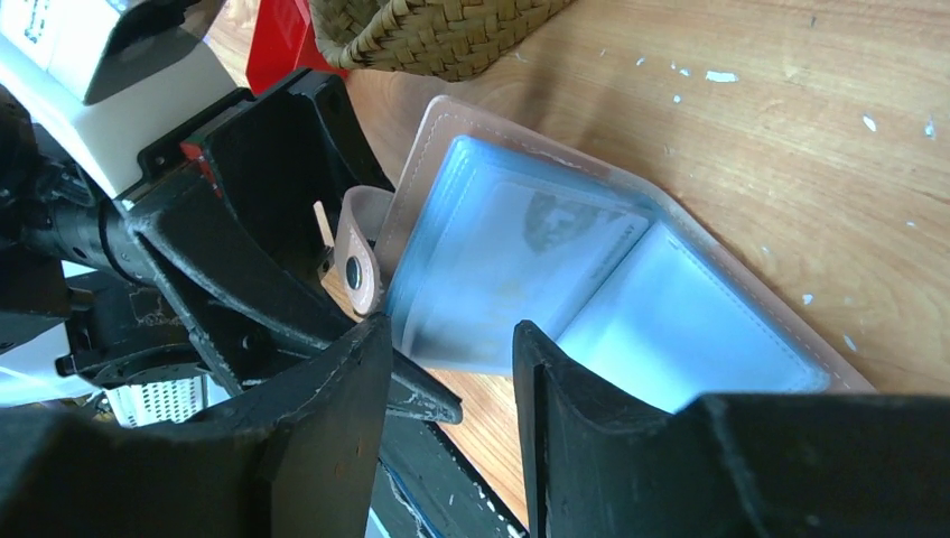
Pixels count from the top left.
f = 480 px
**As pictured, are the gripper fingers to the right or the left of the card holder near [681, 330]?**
Left

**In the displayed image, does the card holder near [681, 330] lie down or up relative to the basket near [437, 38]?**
Down

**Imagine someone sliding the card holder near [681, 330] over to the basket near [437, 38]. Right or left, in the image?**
Left

